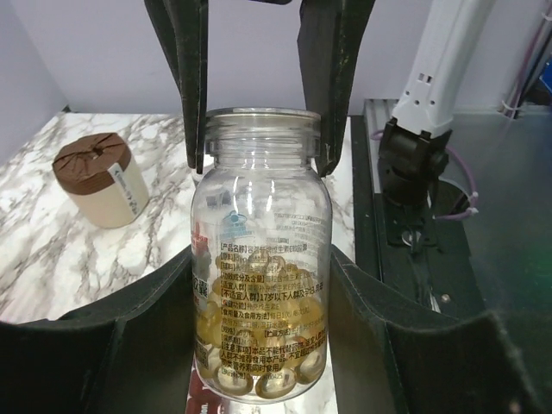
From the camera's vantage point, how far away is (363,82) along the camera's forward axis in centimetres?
73.4

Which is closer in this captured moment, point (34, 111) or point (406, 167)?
point (406, 167)

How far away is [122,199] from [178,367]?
469 mm

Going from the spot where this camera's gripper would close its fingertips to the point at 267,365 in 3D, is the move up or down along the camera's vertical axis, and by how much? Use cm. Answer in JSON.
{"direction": "down", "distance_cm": 2.9}

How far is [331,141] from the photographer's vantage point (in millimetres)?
117

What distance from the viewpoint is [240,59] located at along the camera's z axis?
712mm

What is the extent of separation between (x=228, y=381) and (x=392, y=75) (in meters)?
0.745

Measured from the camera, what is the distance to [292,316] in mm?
105

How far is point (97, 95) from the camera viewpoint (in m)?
0.826

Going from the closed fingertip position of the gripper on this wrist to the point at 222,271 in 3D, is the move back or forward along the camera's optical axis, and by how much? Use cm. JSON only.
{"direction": "back", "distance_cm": 4.5}

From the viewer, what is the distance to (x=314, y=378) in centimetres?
11.5

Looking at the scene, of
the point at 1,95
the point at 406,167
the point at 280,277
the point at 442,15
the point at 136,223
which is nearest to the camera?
the point at 280,277

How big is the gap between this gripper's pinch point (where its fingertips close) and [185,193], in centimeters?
47.7

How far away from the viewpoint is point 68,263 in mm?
506

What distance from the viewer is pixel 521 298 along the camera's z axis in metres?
0.424

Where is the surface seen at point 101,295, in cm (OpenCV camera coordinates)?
(-24.6, 11.7, 46.6)

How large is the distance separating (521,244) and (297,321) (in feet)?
1.665

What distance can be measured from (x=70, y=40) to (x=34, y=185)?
0.335 metres

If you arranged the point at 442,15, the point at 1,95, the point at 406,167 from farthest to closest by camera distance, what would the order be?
the point at 1,95, the point at 406,167, the point at 442,15

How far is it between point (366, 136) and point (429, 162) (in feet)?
0.837

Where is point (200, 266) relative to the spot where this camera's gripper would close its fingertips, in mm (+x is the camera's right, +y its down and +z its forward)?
(-19, 0, -38)

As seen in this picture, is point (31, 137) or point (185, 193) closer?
point (185, 193)

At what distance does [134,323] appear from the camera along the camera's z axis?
7.6 centimetres

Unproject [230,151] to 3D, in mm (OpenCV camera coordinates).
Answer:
(-15, -19, 106)

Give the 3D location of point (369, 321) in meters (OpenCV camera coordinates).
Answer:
(0.019, 0.023, 0.071)

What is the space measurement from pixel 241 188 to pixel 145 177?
0.584 metres

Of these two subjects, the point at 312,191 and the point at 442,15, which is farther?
the point at 442,15
